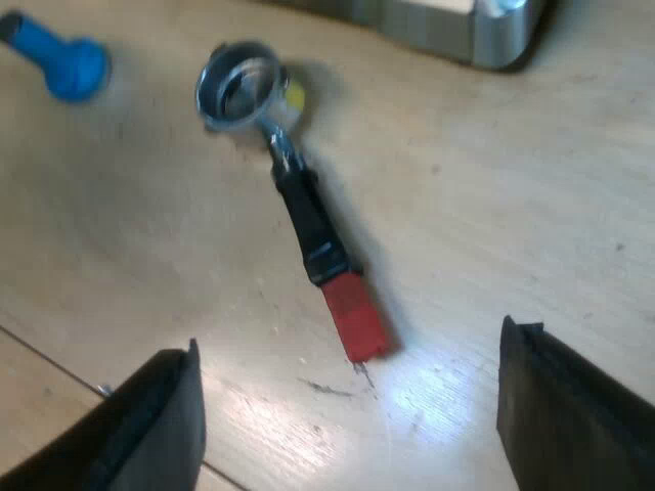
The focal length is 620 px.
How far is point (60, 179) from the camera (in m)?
0.450
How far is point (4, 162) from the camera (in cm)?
47.2
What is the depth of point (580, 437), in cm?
8.6
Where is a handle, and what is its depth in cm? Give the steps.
Pixel: (325, 260)
Endpoints: (296, 232), (328, 219)
Apparent span = sqrt((328 - 296)**2 + (232 - 219)**2) = 35 px
True span ~ 2.0 cm
Depth = focal length * true span / apparent span = 620 * 2.0 / 35 = 35.4 cm
